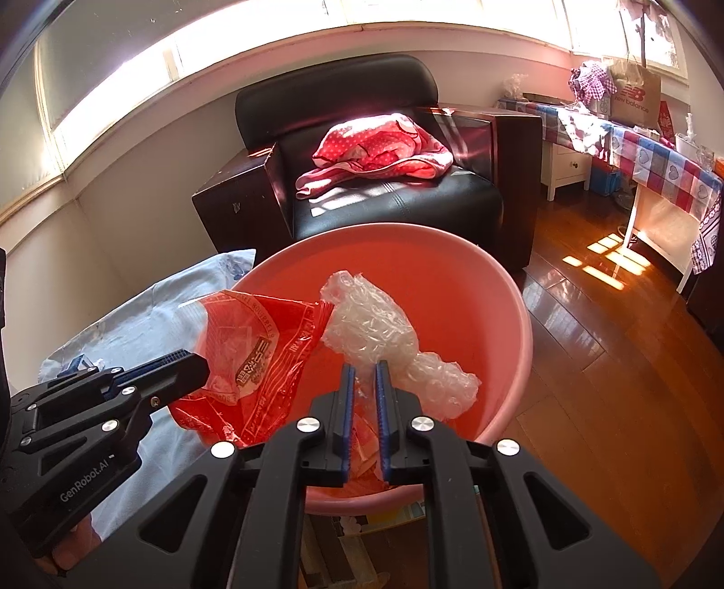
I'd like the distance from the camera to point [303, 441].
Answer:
7.2 centimeters.
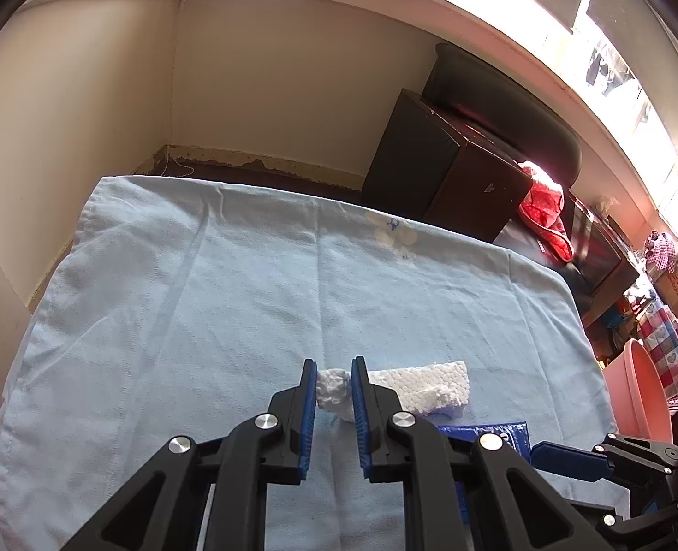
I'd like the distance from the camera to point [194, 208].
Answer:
18.9 centimeters.
